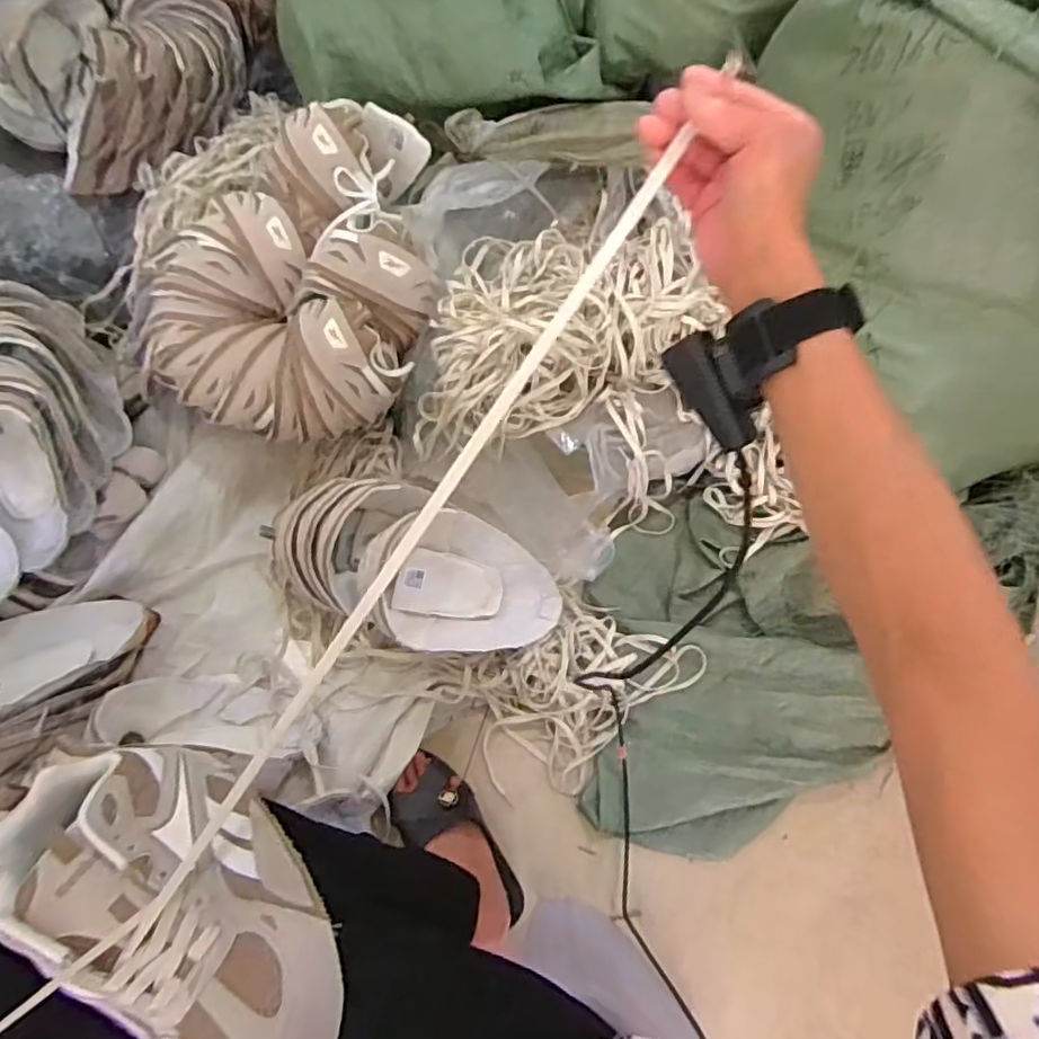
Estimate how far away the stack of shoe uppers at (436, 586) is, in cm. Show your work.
Edges: (286, 507), (550, 631)
Real span ≈ 35.7 cm
Span in pixels = √((550 - 286)² + (631 - 507)²) = 292 px
Focal length ≈ 640 px
Depth = focal length × real span / span in pixels = 640 × 35.7 / 292 = 78.2 cm
